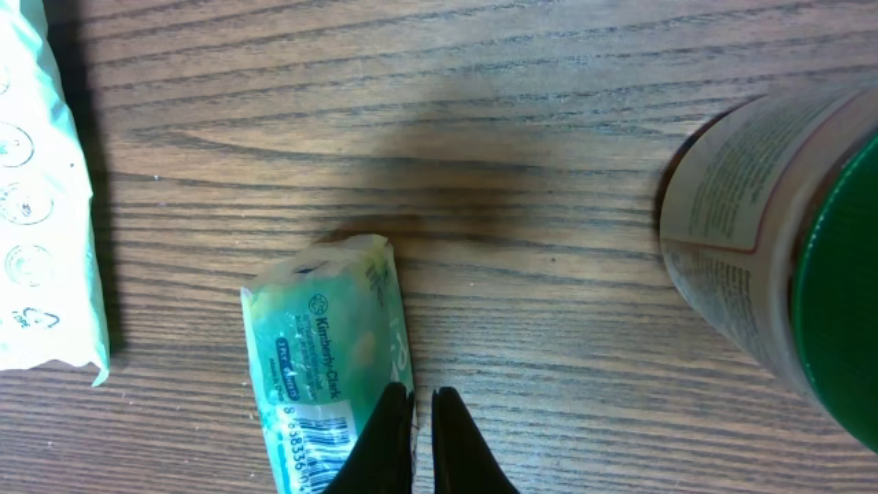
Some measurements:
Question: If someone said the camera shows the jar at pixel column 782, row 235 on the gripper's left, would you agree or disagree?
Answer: disagree

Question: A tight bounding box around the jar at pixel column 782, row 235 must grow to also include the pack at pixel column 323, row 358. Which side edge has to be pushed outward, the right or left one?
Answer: left

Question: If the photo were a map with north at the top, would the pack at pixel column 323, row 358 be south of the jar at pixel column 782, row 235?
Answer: yes

